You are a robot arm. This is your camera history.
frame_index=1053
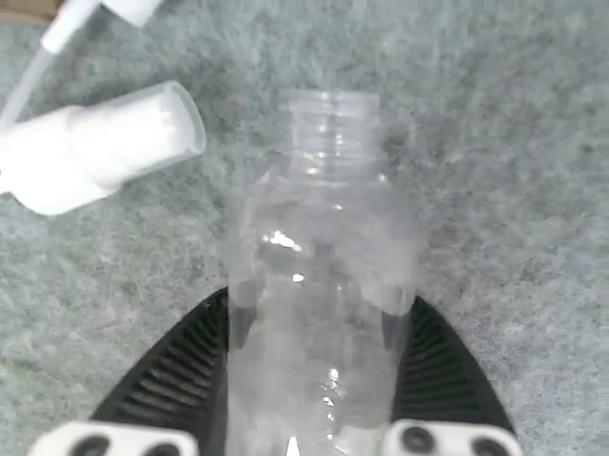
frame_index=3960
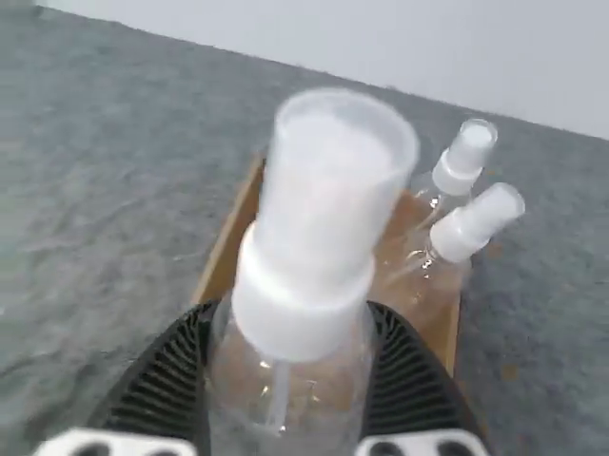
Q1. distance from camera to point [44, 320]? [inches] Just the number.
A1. 11.5

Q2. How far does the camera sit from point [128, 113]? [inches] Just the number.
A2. 18.0

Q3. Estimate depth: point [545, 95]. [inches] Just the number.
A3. 19.3

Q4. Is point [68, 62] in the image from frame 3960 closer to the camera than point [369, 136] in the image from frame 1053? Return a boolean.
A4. false

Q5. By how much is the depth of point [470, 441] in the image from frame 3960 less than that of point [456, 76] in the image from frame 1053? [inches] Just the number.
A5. 1.4

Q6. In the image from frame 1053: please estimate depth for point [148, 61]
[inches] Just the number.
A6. 4.2

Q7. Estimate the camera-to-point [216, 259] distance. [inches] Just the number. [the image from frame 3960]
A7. 11.9

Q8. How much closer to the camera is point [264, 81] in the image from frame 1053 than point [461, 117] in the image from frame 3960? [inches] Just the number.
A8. 16.1

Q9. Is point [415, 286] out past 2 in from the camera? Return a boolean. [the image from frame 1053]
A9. true

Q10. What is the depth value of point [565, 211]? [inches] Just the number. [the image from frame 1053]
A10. 4.9

